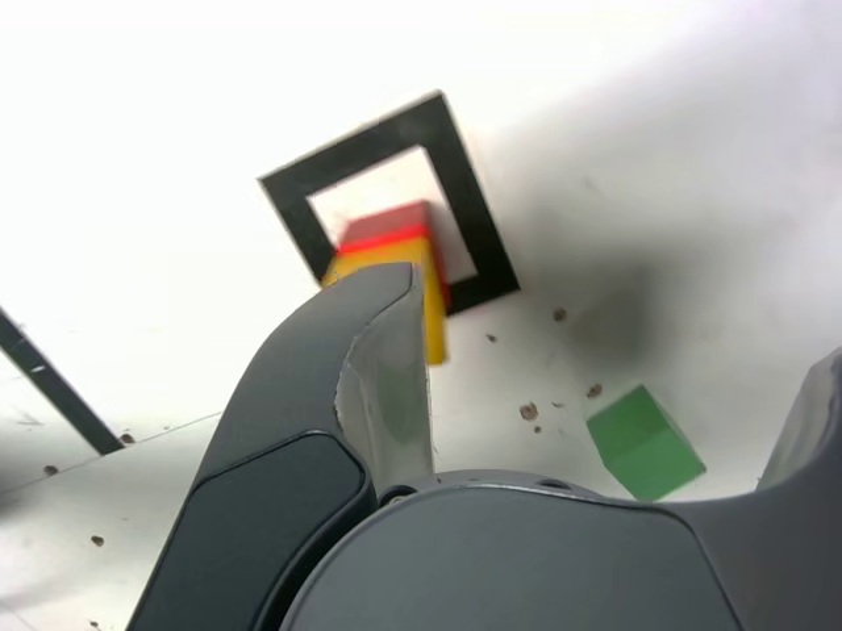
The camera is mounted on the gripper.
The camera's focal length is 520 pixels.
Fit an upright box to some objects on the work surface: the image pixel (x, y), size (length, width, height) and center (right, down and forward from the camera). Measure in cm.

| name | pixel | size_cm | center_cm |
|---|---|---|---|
| red block | [413, 220] | [5.2, 2.9, 3.7] | [-0.7, -3.9, 24.0] |
| green block | [636, 441] | [4.2, 3.9, 4.0] | [12.4, 7.2, 29.0] |

